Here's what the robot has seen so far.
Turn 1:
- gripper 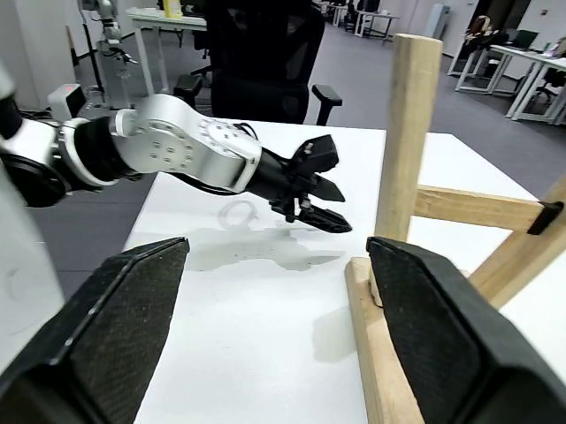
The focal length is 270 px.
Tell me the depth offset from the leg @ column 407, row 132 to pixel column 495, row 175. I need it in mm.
406
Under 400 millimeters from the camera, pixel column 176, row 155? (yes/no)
yes
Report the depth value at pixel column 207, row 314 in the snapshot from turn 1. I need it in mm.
275
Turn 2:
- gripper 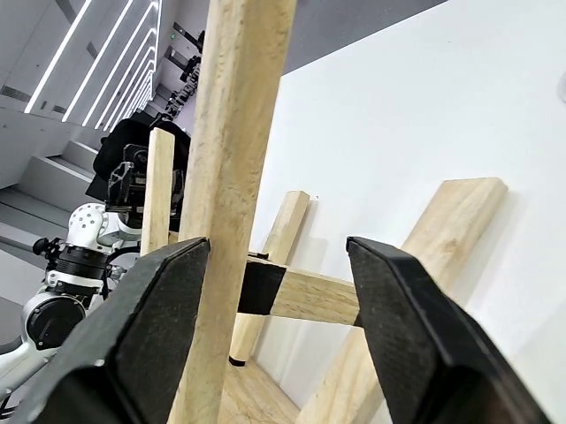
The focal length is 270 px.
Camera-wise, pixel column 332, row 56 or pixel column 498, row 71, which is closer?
pixel column 498, row 71
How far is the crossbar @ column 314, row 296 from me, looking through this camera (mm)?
159
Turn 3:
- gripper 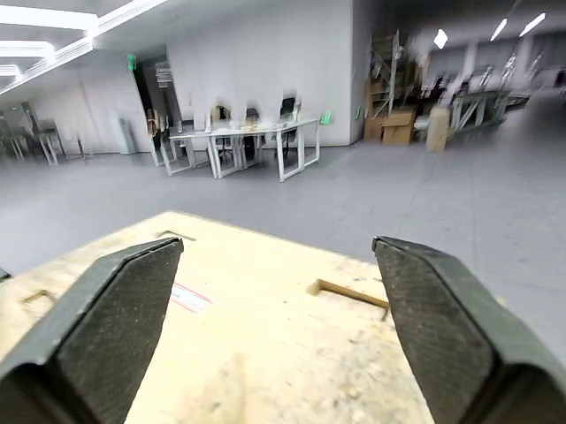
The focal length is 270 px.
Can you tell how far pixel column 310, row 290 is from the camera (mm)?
402
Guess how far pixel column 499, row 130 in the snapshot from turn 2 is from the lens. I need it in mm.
215
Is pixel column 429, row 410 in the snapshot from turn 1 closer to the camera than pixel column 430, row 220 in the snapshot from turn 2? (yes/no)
yes
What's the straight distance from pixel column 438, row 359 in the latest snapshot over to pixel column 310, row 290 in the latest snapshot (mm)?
344
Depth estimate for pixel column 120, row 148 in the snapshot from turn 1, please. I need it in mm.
252
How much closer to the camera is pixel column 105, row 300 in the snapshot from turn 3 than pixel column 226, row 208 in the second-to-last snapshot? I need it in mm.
40
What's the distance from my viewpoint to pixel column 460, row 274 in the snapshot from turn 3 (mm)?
65
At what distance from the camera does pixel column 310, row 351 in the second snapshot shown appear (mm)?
270
